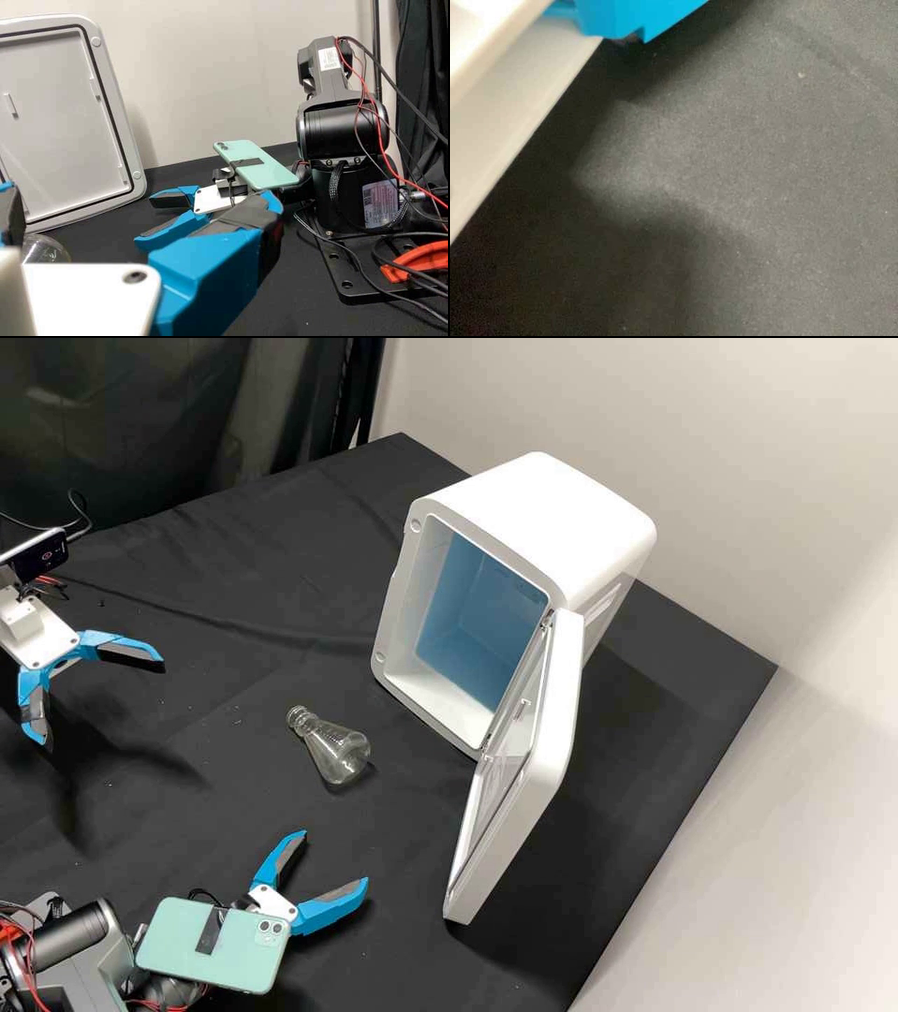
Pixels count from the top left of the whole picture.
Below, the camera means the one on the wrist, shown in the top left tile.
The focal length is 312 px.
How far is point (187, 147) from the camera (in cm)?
79.1
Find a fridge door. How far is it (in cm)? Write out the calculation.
Location: (63, 118)
Edge pixels: (25, 17), (86, 217)
Size in the image = sqrt((86 - 25)**2 + (217 - 17)**2) = 209 px
True size ~ 35.2 cm
Distance from the camera = focal length * true size / size in the image = 312 * 35.2 / 209 = 52.5 cm
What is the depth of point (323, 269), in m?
0.344
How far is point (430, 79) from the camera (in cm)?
59.4
